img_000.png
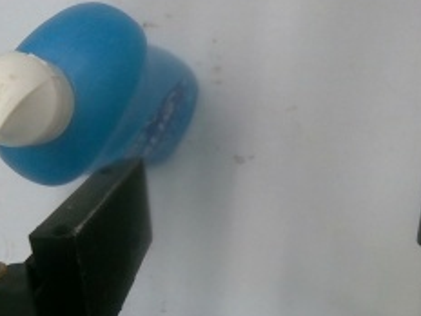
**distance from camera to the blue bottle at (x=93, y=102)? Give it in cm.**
15.8

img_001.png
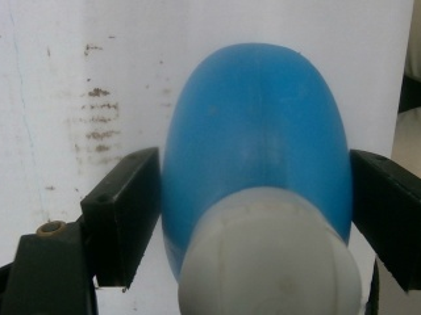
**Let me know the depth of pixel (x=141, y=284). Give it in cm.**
26.8

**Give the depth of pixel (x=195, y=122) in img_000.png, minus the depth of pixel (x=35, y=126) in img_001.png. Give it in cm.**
8.4

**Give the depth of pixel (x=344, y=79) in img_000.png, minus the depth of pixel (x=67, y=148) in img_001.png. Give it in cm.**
6.6

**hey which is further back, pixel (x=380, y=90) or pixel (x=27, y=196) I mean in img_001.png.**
pixel (x=27, y=196)

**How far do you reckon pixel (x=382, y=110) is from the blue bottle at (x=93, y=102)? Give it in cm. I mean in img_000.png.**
23.5

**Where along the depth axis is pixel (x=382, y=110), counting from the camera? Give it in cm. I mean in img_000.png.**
30.5

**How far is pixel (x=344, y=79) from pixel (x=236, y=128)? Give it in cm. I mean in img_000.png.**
9.4

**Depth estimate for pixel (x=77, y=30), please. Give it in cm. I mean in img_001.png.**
21.9

